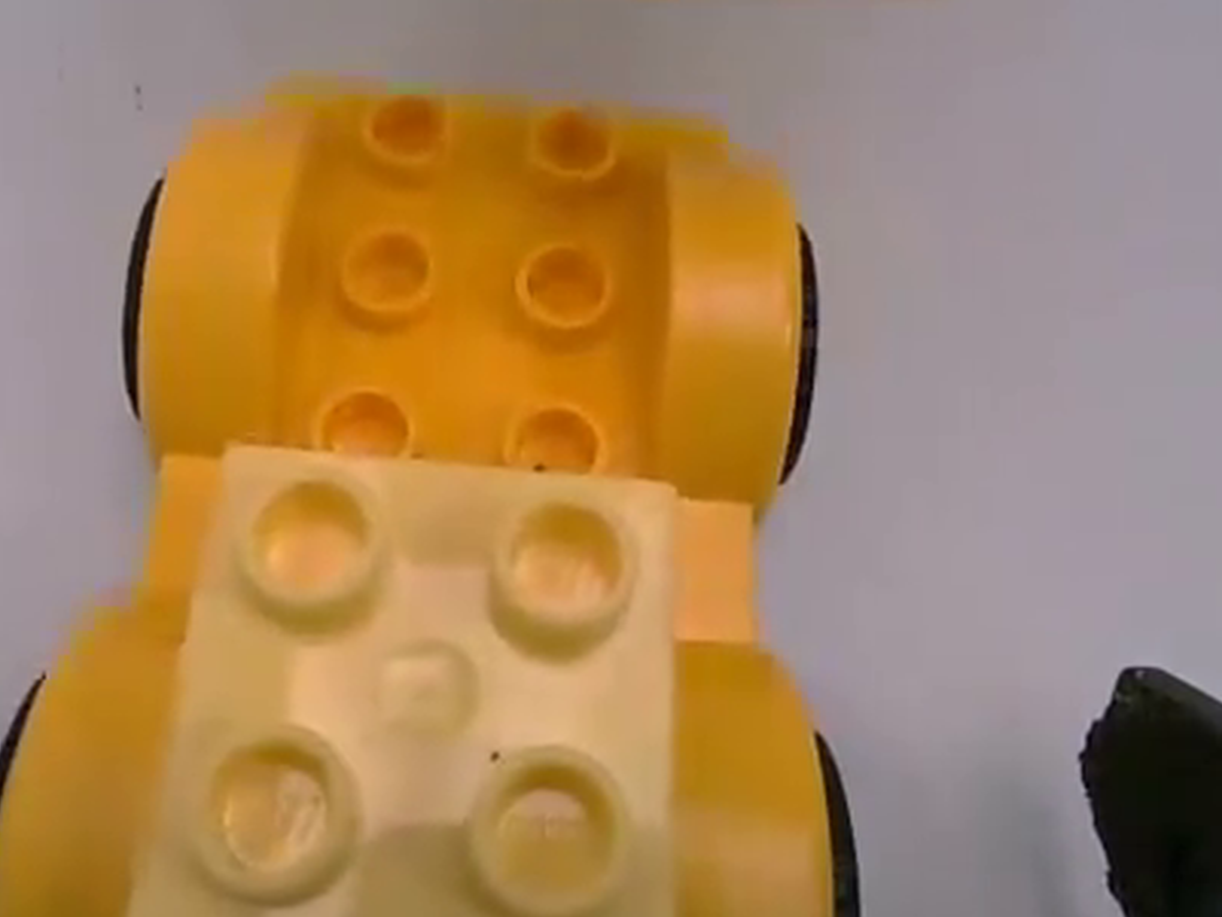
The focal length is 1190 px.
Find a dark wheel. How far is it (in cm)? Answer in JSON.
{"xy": [7, 754], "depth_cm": 8.3}
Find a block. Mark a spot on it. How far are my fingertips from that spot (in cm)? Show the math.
Where the fingertips would meet: pixel (516, 732), depth ≈ 9.5 cm
Block: pixel (412, 821), depth ≈ 7.1 cm
Ahead = object depth − fingertip depth = 7.1 − 9.5 = -2.4 cm
Right of the fingertips ≈ -0.6 cm
Down from the fingertips ≈ -0.3 cm
Total distance = √(ahead² + right² + down²) = √((-2.4)² + (-0.6)² + (-0.3)²) = 2.5 cm
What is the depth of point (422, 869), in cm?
7.0
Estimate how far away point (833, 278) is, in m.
0.14
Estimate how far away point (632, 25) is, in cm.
15.6
